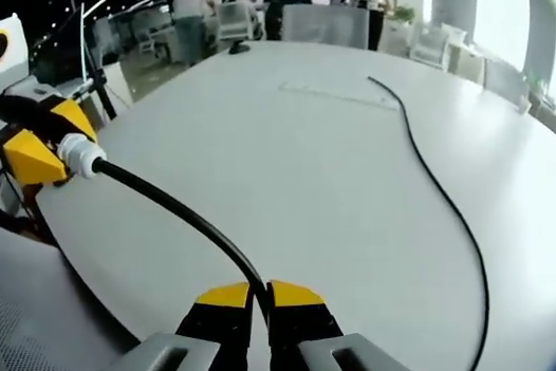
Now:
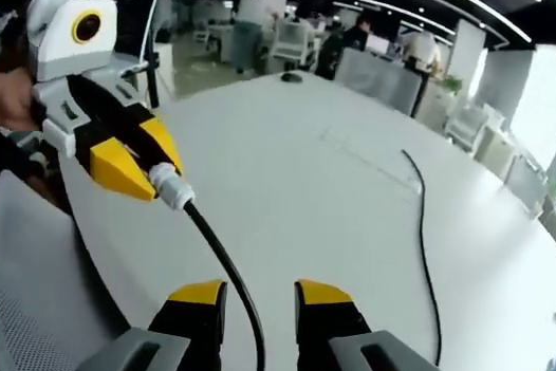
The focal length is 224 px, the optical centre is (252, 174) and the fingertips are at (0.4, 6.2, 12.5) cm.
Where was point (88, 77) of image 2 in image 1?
[9, 94]
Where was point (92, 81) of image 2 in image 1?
[12, 95]
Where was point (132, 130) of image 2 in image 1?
[43, 117]
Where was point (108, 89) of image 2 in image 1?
[26, 95]
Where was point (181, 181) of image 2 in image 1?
[88, 144]
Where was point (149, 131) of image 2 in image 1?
[58, 112]
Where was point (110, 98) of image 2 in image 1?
[26, 101]
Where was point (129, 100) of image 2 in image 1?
[43, 95]
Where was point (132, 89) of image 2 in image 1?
[49, 88]
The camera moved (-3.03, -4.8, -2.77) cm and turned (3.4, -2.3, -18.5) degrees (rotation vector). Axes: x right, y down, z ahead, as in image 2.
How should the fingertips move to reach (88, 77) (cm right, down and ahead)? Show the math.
Match in image 1: (9, 94)
Lens distortion: too large to triangulate
Depth by eye ≈ 13.7 cm
Right of the camera ≈ -13.8 cm
Down from the camera ≈ -8.1 cm
From the fingertips = (right, down, depth) - fingertips = (-13.8, -8.1, 13.7) - (0.4, 6.2, 12.5) = (-14.2, -14.3, 1.2) cm
Would the fingertips close on that exact spot? no
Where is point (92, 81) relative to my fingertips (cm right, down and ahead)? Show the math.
Match in image 1: (12, 95)
Lens distortion: too large to triangulate
Depth by eye ≈ 13.8 cm
Right of the camera ≈ -13.2 cm
Down from the camera ≈ -7.6 cm
From the fingertips = (right, down, depth) - fingertips = (-13.2, -7.6, 13.8) - (0.4, 6.2, 12.5) = (-13.6, -13.8, 1.3) cm
Would the fingertips close on that exact spot? no
